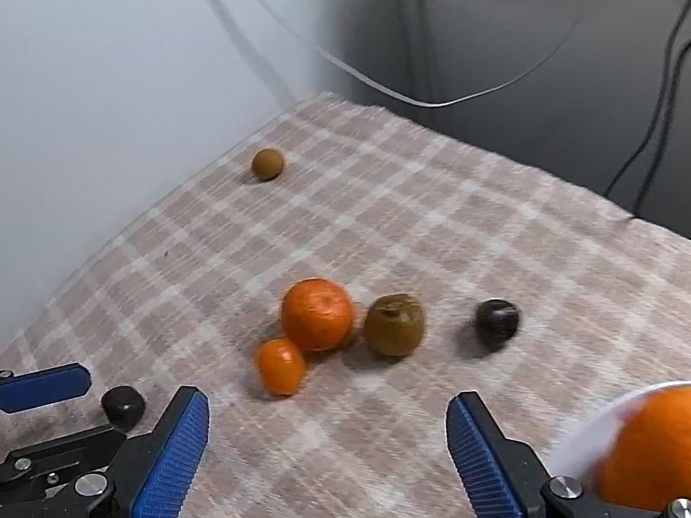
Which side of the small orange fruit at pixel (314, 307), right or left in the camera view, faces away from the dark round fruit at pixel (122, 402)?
right
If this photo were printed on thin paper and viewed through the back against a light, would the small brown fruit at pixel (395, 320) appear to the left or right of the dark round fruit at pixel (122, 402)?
left
